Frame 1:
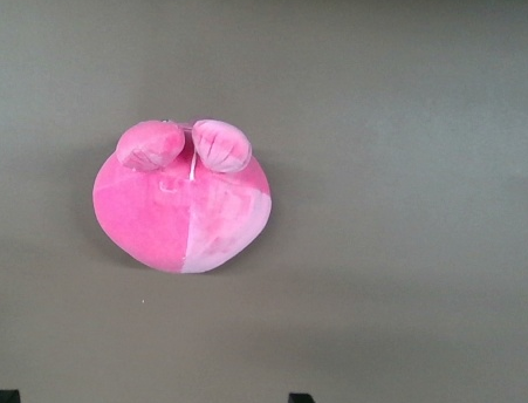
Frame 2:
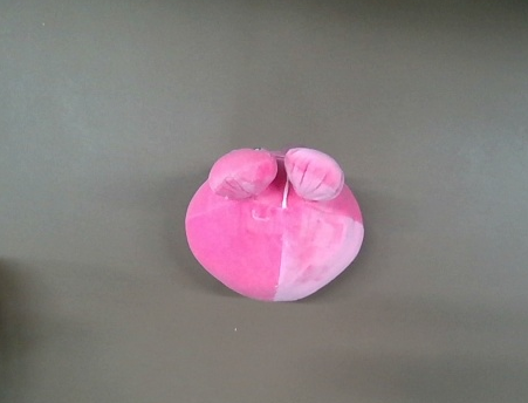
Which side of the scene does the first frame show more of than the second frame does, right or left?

right

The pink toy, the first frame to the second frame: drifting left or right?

right

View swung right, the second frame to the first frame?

yes

